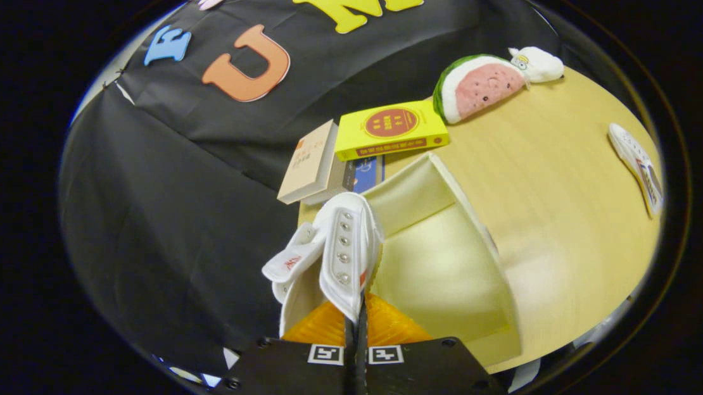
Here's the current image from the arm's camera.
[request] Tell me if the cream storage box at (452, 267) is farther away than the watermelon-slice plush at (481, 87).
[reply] No.
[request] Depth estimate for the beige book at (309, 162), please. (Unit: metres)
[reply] 0.534
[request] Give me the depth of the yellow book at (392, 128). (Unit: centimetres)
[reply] 45.9
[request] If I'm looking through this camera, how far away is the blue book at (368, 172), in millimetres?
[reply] 488
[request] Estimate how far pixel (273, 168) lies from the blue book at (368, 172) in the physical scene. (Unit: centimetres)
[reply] 54.7
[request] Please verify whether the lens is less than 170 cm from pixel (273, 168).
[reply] Yes.
